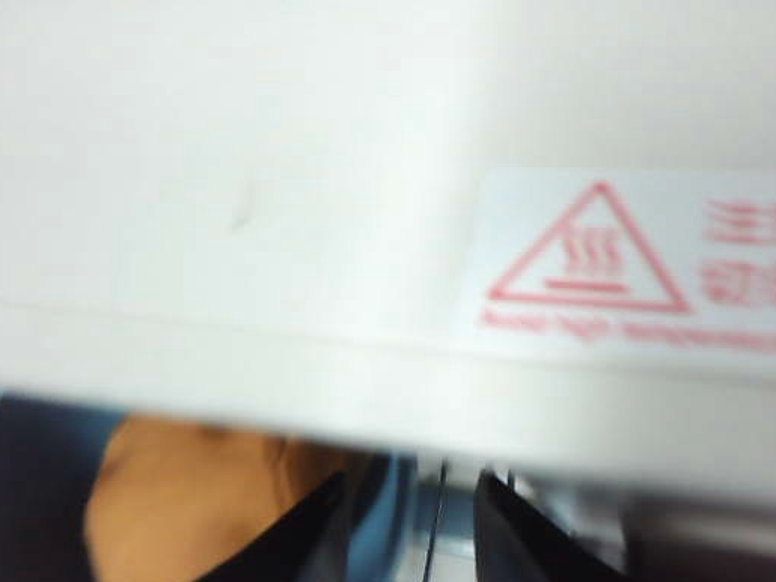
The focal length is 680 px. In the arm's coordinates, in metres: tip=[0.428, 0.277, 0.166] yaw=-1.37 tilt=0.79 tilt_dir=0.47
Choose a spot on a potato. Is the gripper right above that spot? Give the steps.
Potato: pixel (177, 513)
Where the gripper would land: (412, 489)
Error right in the image ≈ -0.059 m
Error up in the image ≈ 0.000 m
Image right, in the arm's axes = (cos(yaw), sin(yaw)) = (cos(-1.37), sin(-1.37)) = (0.199, -0.980)
Image up, in the arm's axes = (-sin(yaw), cos(yaw)) = (0.980, 0.199)
Move = error right × image right + error up × image up = -0.059 × (0.199, -0.980) + 0.000 × (0.980, 0.199) = (-0.012, 0.058) m
New position = tip + move = (0.428, 0.277) + (-0.012, 0.058) = (0.416, 0.335) m
Length of the move = √((-0.012)² + 0.058²) = 0.059 m
Lined up (within 0.02 m)? 0.059 ≥ 0.02, so no
